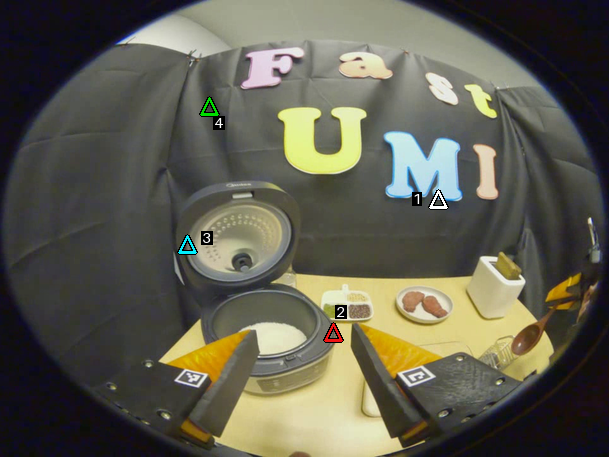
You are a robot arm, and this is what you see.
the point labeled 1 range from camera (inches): 30
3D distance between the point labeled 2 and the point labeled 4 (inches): 43
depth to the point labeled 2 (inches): 13
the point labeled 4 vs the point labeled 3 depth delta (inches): 16
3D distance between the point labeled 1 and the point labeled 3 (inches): 37
